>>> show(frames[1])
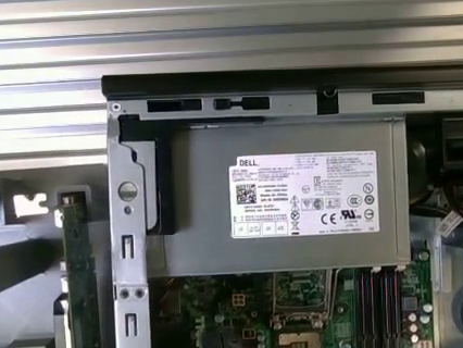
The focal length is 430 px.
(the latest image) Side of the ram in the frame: left.
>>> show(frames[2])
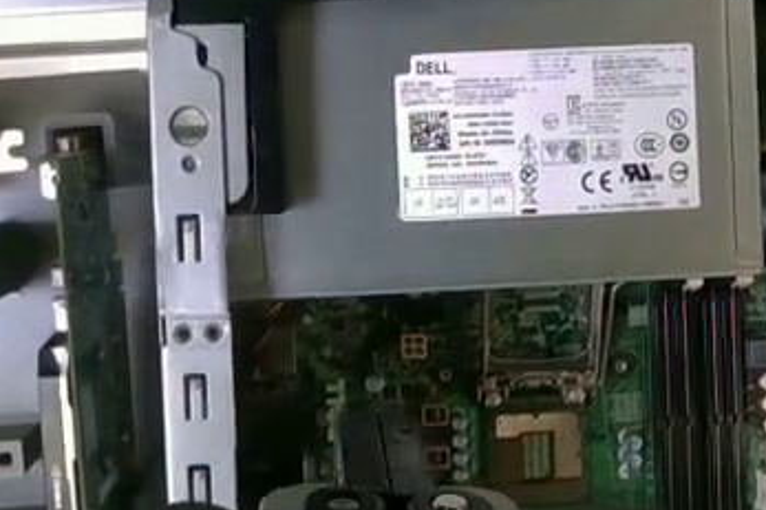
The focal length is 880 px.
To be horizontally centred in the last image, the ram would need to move right.
